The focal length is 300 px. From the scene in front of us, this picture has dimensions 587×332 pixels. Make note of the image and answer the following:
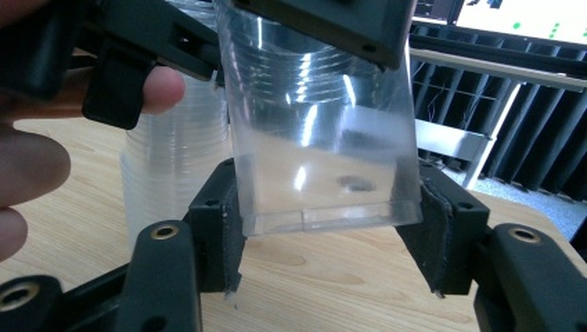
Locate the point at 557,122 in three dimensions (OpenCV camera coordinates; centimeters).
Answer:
(156.7, -25.6, 177.1)

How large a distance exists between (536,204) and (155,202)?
7.370ft

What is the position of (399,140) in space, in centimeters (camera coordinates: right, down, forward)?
(2.9, -0.7, 8.1)

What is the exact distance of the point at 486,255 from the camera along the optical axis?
0.070 meters

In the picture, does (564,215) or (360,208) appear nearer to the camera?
(360,208)

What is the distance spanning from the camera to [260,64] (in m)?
0.079

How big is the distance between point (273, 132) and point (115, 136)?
1.353 feet

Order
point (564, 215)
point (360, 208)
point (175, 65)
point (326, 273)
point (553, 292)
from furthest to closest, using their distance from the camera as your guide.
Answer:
point (564, 215), point (326, 273), point (175, 65), point (360, 208), point (553, 292)

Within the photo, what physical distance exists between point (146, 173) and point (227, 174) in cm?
11.0

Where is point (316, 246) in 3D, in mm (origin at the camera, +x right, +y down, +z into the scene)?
(22, 75, 277)

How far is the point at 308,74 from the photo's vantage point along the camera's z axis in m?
0.077

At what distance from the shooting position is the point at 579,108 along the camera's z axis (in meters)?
1.702

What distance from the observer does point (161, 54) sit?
0.354 ft

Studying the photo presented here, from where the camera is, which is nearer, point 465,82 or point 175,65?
point 175,65

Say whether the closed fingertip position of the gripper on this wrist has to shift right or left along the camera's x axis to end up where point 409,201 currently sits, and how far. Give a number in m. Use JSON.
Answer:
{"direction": "right", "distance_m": 0.022}

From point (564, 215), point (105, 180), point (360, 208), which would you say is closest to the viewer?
point (360, 208)

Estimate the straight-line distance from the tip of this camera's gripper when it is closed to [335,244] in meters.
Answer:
0.188

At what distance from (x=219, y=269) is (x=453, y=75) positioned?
6.691 feet

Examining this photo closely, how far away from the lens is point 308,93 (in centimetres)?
7.8

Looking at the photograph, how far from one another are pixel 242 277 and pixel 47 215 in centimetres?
18.1

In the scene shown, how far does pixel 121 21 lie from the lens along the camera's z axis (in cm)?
10.4

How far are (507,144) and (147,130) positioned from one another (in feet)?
7.459

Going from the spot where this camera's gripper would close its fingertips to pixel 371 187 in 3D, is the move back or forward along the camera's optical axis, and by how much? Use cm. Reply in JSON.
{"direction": "back", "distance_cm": 3.4}

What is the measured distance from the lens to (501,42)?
1.473 m

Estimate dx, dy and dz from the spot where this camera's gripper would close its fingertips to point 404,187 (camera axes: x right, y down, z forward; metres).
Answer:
(0.021, -0.001, -0.032)

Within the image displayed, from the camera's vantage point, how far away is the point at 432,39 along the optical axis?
1209 millimetres
